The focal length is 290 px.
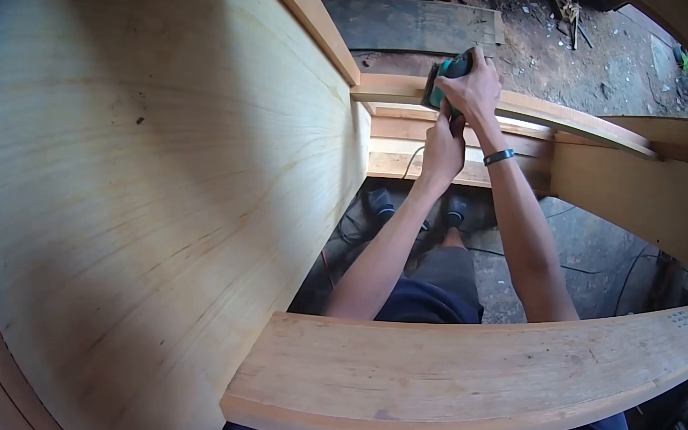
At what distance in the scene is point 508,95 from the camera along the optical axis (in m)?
0.538

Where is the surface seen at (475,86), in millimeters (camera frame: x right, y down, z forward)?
(196, -201, 377)

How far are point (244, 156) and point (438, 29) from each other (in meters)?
1.413

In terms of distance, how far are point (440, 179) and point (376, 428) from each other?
35.3cm

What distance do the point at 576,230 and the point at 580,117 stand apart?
1.039m

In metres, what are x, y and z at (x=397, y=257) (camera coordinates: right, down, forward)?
(0.074, 0.059, 0.392)

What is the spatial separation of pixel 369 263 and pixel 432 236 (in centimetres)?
100.9

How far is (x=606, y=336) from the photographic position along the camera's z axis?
15.8 centimetres

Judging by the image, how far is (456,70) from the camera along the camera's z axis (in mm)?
408

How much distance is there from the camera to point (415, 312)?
0.474 metres

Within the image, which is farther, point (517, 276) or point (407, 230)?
point (407, 230)

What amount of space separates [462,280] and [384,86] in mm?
508

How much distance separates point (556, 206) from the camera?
1.206m

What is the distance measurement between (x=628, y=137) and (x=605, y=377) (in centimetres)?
73.8

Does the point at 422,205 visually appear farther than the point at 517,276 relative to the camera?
Yes

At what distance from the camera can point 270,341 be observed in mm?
190

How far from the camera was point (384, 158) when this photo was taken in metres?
1.277

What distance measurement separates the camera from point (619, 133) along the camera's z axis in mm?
464

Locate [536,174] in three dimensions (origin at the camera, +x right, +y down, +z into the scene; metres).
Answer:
(0.938, -0.217, 1.185)

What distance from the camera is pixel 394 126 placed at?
1.245 metres
